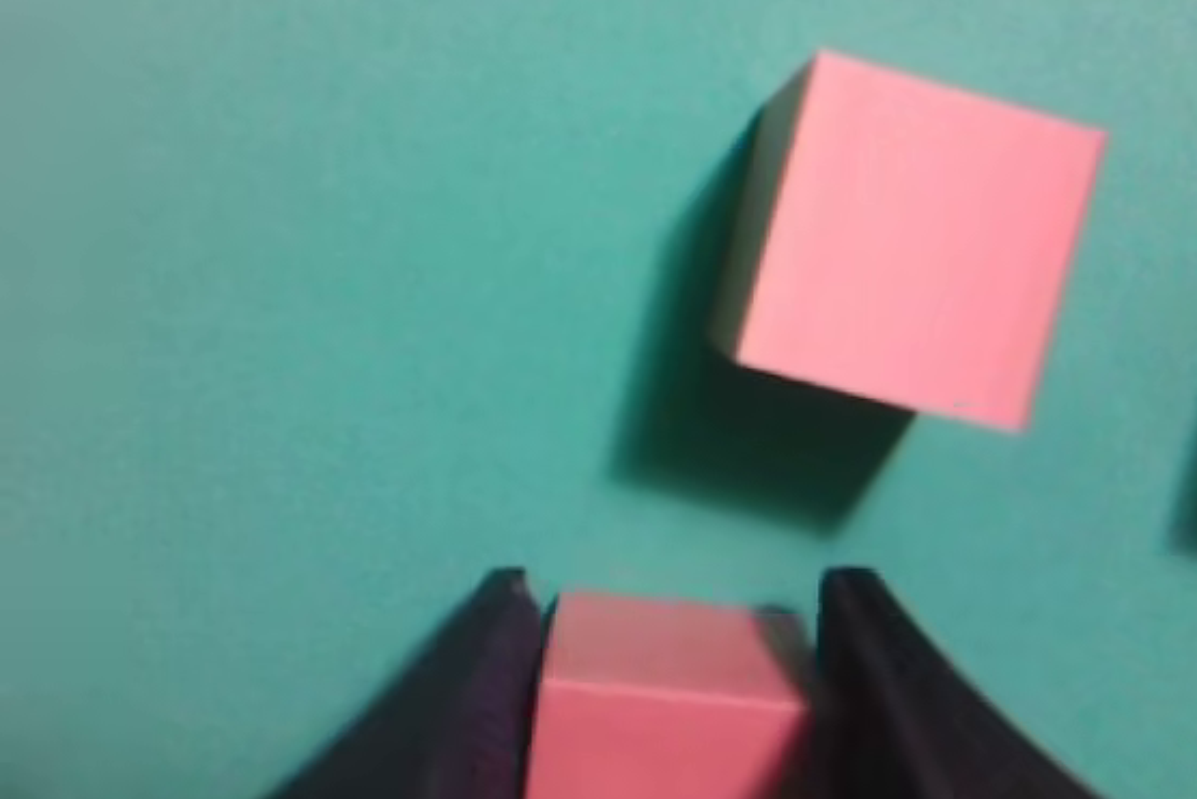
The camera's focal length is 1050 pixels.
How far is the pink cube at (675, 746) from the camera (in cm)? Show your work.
Physical size ≈ 2.6 cm
Opposite edges: (530, 738), (820, 754)
Size in the image = √((820 − 530)² + (754 − 738)²) = 290 px
Distance = focal length × physical size ÷ size in the image = 1050 × 2.6 ÷ 290 = 9.4 cm
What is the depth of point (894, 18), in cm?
11.8
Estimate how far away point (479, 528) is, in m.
0.120
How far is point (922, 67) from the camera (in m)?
0.119
